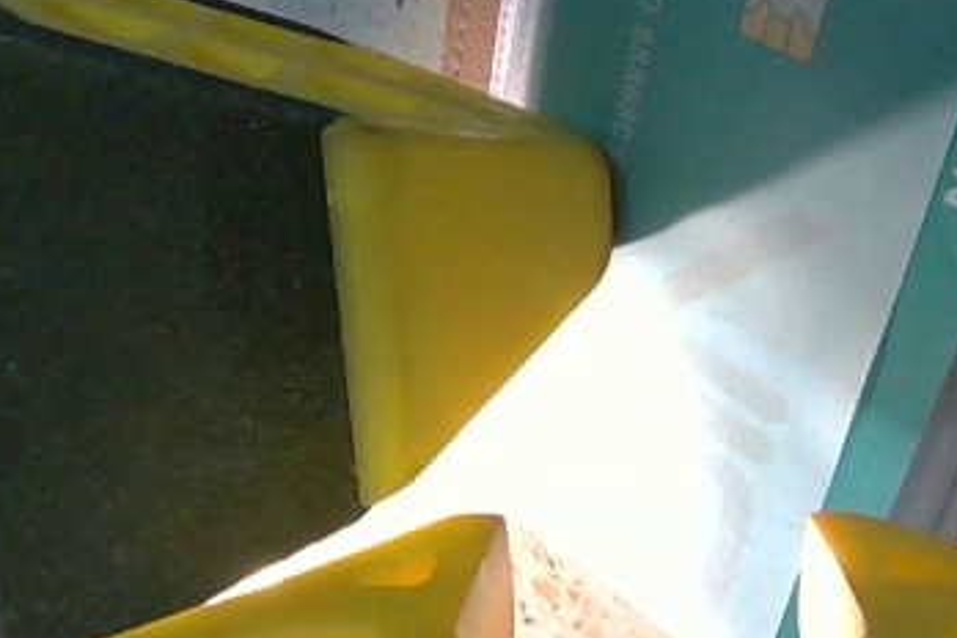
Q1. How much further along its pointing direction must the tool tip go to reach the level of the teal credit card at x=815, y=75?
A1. That'd be 26 millimeters.

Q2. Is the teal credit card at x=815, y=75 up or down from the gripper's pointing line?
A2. It's up in the gripper's frame.

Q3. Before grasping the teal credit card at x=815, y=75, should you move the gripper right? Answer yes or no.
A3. yes

